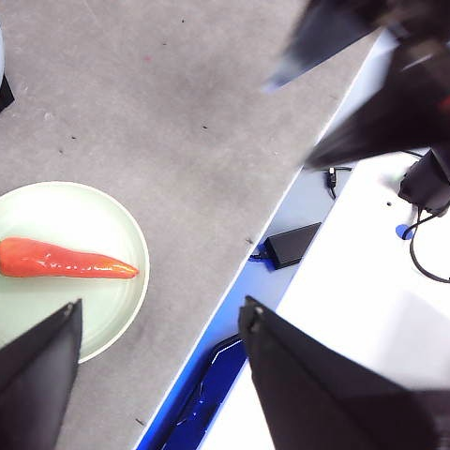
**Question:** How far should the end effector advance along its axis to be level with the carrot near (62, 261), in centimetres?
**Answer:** 27.1 cm from the fingertips.

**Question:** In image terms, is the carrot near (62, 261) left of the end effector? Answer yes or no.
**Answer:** yes

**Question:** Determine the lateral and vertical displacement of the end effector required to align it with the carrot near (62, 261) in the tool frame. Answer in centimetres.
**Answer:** Move the gripper 10.0 cm to the left and 11.0 cm down.

